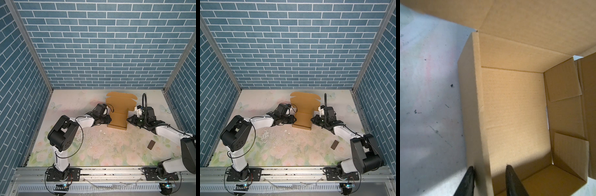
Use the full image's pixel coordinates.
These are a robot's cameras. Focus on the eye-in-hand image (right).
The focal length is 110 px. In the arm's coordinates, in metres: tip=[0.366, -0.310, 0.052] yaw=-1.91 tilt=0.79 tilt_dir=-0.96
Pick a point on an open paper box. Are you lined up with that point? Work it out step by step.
Open paper box: pixel (513, 110)
Going straight down, the gripper lands at: (475, 156)
Offset right in the image ~ 0.058 m
Offset up in the image ~ 0.051 m
Image right, in the arm's axes = (cos(yaw), sin(yaw)) = (cos(-1.91), sin(-1.91)) = (-0.333, -0.943)
Image up, in the arm's axes = (-sin(yaw), cos(yaw)) = (0.943, -0.333)
Move = offset right * image right + offset up * image up = 0.058 * (-0.333, -0.943) + 0.051 * (0.943, -0.333) = (0.029, -0.072) m
New position = tip + move = (0.366, -0.310) + (0.029, -0.072) = (0.395, -0.382) m
Distance to move = sqrt(0.029**2 + (-0.072)**2) = 0.078 m
Lined up (within 0.02 m)? 0.078 >= 0.02, so no
